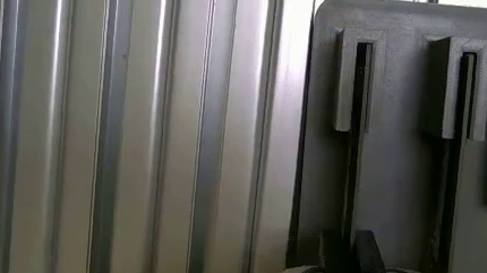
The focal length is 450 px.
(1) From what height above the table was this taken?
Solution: The camera is at 18.0 cm.
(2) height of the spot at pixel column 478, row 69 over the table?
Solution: Its height is 3.1 cm.
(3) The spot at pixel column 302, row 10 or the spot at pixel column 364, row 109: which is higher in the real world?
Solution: The spot at pixel column 364, row 109 is higher.
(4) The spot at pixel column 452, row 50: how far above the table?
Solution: It's 3.1 cm up.
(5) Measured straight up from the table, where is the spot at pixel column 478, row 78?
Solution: Its height is 3.2 cm.
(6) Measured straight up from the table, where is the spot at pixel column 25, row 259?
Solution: It's 0.0 cm up.
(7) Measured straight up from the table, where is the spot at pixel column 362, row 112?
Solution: Its height is 2.5 cm.
